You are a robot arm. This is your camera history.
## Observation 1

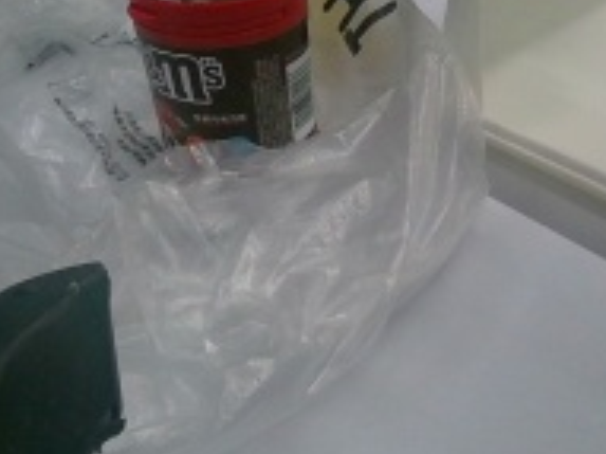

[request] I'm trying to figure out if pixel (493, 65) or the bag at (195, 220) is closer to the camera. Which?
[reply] bag at (195, 220)
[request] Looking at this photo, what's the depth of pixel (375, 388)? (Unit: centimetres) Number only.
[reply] 19.9
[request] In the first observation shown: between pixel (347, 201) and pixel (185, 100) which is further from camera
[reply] pixel (185, 100)
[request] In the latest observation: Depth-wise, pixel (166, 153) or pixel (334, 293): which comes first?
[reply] pixel (334, 293)
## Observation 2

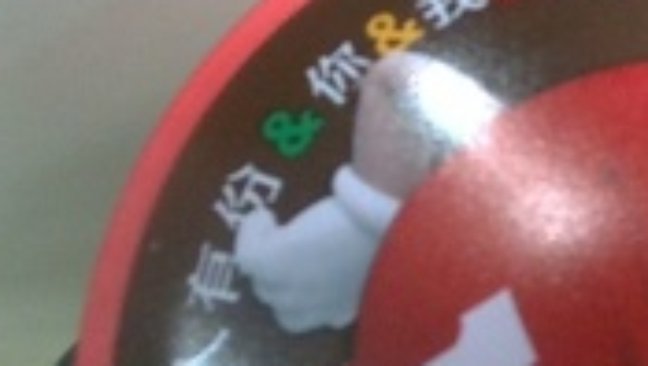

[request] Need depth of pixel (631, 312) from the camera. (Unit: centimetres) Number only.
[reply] 3.9
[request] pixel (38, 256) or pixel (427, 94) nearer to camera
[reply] pixel (427, 94)
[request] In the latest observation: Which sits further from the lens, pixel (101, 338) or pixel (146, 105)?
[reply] pixel (146, 105)
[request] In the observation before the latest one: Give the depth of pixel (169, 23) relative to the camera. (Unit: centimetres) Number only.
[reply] 24.1
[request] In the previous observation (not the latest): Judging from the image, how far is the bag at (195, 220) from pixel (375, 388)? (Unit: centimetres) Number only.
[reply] 7.5
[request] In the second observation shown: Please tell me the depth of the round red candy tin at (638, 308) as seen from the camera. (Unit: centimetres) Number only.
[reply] 3.9
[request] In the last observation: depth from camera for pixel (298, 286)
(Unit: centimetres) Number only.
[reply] 4.4
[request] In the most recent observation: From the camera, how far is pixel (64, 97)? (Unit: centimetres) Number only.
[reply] 6.6
